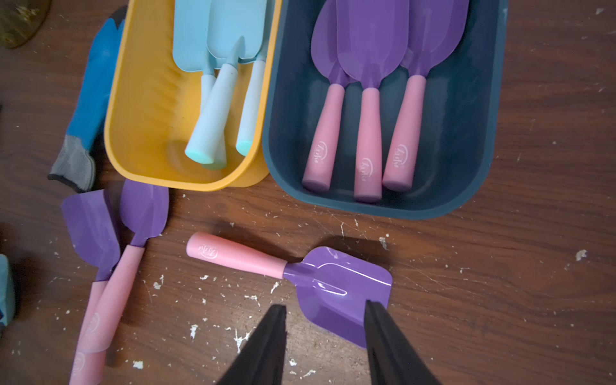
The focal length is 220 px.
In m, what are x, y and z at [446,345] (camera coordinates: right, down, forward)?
(0.116, 0.128, 0.195)

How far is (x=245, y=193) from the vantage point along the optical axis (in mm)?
250

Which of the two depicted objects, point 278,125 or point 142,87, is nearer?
point 278,125

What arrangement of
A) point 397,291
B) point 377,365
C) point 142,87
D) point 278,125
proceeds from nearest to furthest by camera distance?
1. point 377,365
2. point 278,125
3. point 397,291
4. point 142,87

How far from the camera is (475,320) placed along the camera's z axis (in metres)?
0.193

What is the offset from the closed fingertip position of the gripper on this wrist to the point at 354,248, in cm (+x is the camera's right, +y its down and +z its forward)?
(3.7, 0.1, 12.4)

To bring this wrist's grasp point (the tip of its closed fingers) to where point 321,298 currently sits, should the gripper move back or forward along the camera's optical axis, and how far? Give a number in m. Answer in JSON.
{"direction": "forward", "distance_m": 0.116}

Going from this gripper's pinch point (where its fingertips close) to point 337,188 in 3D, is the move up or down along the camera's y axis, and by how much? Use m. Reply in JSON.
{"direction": "up", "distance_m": 0.056}

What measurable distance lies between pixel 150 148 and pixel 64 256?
0.209m

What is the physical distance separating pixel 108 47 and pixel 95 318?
1.004 feet

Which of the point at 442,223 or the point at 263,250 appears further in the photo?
the point at 263,250

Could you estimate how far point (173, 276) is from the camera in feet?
0.841

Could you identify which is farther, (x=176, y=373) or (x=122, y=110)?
(x=176, y=373)

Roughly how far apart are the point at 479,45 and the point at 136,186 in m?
0.386

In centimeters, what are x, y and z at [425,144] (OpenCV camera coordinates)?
(10.6, -4.5, 21.3)

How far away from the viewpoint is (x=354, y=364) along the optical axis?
207mm

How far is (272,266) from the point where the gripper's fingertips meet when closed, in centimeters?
13.3

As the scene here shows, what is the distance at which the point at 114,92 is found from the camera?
21.2 centimetres

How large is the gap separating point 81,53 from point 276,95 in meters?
0.400

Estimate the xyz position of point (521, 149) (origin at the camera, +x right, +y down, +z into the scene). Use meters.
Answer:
(0.188, -0.038, 0.200)

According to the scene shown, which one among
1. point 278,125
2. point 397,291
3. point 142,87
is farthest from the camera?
point 142,87

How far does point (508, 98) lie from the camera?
20.6 centimetres

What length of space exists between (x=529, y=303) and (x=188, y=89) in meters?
0.416

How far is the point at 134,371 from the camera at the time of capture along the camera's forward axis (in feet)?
0.823

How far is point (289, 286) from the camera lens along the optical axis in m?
0.228

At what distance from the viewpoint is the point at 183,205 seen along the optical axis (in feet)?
0.869

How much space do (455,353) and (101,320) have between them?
356mm
